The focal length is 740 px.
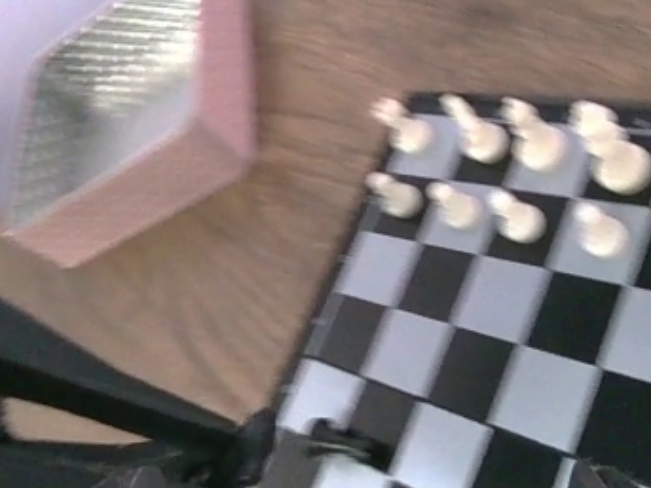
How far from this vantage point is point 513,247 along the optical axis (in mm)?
297

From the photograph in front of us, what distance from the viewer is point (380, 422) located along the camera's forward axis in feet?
0.980

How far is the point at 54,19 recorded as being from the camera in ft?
2.133

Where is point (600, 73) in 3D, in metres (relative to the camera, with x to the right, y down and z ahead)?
(0.125, -0.077, 0.329)

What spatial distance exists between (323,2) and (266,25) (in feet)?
0.157

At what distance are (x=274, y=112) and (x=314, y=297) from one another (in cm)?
13.8

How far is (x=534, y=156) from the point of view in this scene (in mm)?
302

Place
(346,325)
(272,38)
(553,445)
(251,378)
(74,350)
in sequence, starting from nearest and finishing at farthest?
(74,350), (553,445), (346,325), (251,378), (272,38)

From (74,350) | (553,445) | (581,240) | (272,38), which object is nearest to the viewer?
(74,350)

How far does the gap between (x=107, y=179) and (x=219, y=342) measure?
122 millimetres

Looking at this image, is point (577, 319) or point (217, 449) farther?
point (577, 319)

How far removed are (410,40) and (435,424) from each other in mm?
224

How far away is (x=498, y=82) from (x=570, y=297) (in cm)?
13.3

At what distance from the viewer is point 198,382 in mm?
394

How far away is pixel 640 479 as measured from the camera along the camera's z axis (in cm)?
23.3

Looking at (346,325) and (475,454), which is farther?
(346,325)

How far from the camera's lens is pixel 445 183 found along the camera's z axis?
1.001 feet

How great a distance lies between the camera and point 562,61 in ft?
1.130

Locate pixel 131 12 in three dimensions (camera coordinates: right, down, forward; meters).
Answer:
(-0.141, -0.169, 0.545)

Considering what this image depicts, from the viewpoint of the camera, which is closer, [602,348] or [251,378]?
[602,348]

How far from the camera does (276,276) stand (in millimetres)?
394

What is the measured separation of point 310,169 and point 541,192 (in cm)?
15.1

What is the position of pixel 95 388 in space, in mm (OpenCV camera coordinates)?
(-52, 32, 169)
